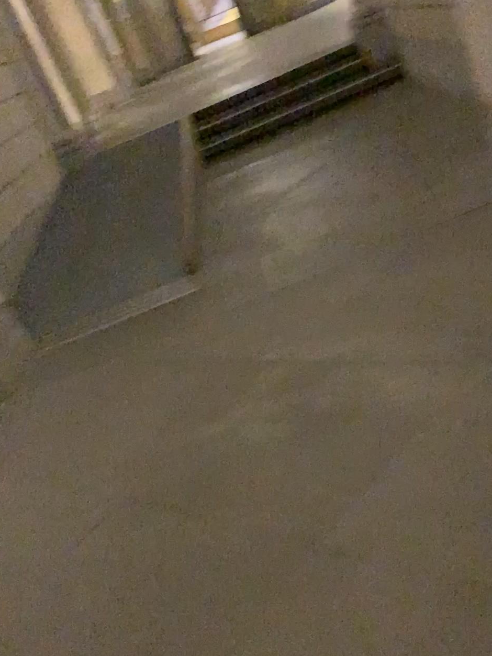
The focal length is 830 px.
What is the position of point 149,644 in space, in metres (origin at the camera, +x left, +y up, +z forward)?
(0.23, -0.75, 1.97)

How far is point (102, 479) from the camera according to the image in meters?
2.86

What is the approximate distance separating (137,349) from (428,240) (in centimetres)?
143

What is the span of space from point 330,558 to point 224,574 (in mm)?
286

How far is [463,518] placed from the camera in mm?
1914

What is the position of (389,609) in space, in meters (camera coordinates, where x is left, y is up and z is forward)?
(-0.30, -0.60, 1.75)

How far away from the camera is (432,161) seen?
466 cm

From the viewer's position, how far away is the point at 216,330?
3.75 m

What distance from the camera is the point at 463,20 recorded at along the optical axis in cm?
373

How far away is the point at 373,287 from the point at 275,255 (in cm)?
101

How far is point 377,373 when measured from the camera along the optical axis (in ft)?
8.98

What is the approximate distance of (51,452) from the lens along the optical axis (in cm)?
324

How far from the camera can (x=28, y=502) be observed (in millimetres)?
2931

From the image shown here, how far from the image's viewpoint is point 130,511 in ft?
8.47

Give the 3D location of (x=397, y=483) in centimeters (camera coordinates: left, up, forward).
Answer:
(-39, -40, 214)

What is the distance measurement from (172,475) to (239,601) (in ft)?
2.49
